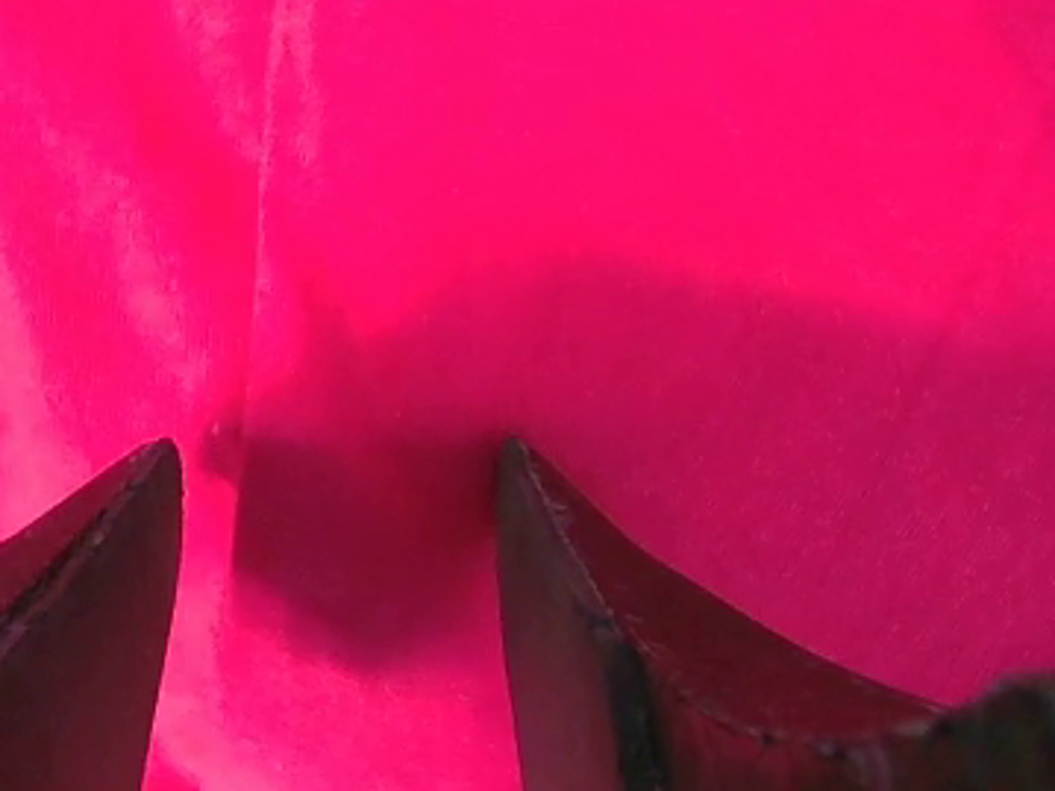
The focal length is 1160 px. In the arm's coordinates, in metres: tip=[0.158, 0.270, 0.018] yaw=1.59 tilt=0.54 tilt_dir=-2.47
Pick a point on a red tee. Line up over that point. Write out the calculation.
Red tee: pixel (736, 74)
Going straight down, the gripper lands at: (352, 451)
Offset right in the image: about 0.042 m
Offset up in the image: about 0.051 m
Image right, in the arm's axes = (cos(yaw), sin(yaw)) = (cos(1.59), sin(1.59)) = (-0.019, 1.000)
Image up, in the arm's axes = (-sin(yaw), cos(yaw)) = (-1.000, -0.019)
Move = offset right * image right + offset up * image up = 0.042 * (-0.019, 1.000) + 0.051 * (-1.000, -0.019) = (-0.052, 0.041) m
New position = tip + move = (0.158, 0.270) + (-0.052, 0.041) = (0.106, 0.311) m
Distance to move = sqrt((-0.052)^2 + 0.041^2) = 0.066 m
Lined up to begin with (within 0.02 m)? 0.066 >= 0.02, so no
